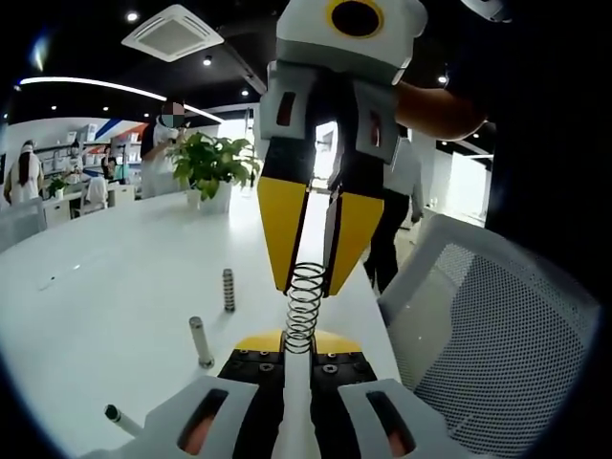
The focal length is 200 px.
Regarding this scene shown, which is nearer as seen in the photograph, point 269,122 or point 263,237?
point 269,122

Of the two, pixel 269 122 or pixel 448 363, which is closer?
pixel 269 122

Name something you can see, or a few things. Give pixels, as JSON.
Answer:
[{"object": "spring", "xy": [304, 302]}]

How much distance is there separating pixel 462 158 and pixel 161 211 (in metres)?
5.561

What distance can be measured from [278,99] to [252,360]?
4.95 inches

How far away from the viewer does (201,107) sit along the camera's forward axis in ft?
13.091

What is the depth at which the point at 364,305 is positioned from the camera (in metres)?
0.281

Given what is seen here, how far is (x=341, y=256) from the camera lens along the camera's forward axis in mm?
84

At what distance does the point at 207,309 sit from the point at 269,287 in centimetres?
10.6

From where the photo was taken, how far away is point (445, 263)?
0.224 m

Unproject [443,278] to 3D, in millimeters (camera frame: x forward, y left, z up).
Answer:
(218, -191, -56)

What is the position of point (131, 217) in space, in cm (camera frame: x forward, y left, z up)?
(58.7, 66.8, 7.8)

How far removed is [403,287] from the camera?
0.269 m

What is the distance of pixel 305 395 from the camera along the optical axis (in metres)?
0.137

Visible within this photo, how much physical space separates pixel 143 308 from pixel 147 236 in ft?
1.080

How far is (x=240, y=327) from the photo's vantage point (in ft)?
0.698

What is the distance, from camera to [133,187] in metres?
2.204

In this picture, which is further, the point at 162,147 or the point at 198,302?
the point at 162,147
